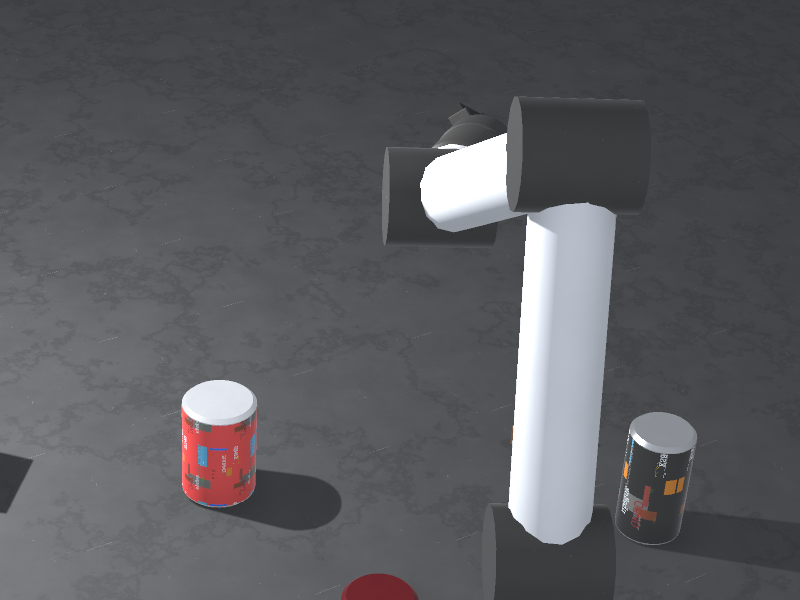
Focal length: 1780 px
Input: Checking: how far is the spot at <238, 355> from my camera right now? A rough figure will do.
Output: Around 2.0 meters.
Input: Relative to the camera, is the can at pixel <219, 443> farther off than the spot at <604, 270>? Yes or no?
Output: Yes.
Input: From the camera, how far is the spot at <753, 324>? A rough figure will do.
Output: Around 2.1 meters.
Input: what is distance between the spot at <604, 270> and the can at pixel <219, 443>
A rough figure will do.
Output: Around 0.5 meters.
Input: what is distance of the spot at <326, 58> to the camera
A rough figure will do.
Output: Around 2.7 meters.
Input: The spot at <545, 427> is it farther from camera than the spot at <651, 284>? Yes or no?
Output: No.
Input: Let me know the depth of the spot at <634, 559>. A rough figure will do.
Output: Around 1.8 meters.
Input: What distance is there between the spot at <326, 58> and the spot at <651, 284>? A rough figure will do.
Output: Around 0.7 meters.
